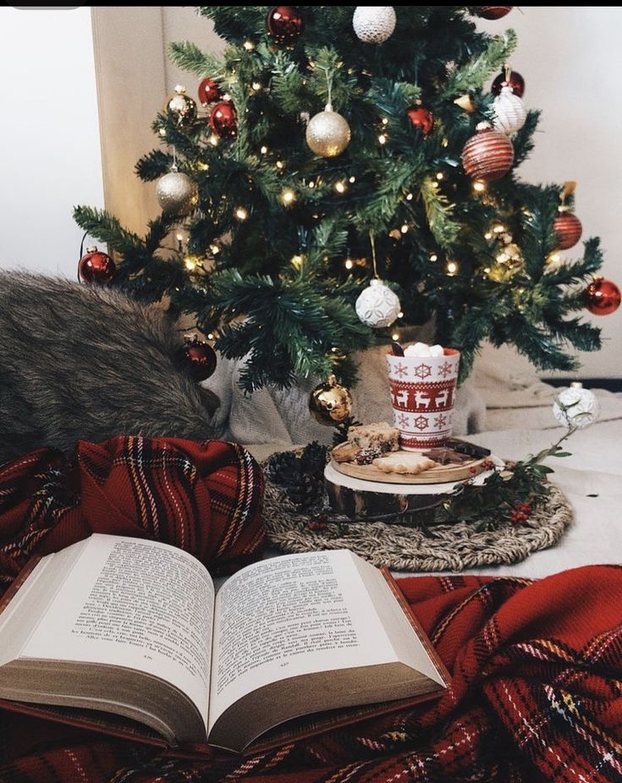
What's the minimum gripper opening that fits around the book page seen at (134, 614)?
a. 6.9 cm
b. 9.7 cm
c. 13.6 cm
d. 19.2 cm
Answer:
c.
So which is larger, the woven jute placemat or else the ceramic mug?
a. the woven jute placemat
b. the ceramic mug
Answer:
a.
Tell me the actual length of the wooden slice tray seen at (411, 479).
a. 17.7 cm
b. 11.5 cm
Answer:
a.
The woven jute placemat or the book page seen at (134, 614), farther from camera?
a. the book page
b. the woven jute placemat
Answer:
b.
Tell me how wide the ceramic mug is.
a. 1.2 cm
b. 2.2 cm
c. 7.9 cm
d. 4.2 cm
Answer:
c.
Let me check the distance from the pine cone seen at (300, 475) to the book page seen at (134, 614).
a. 43.0 cm
b. 92.7 cm
Answer:
a.
Give me the width of the pine cone seen at (300, 475), please.
a. 11.3 cm
b. 2.2 cm
c. 6.6 cm
d. 3.8 cm
Answer:
c.
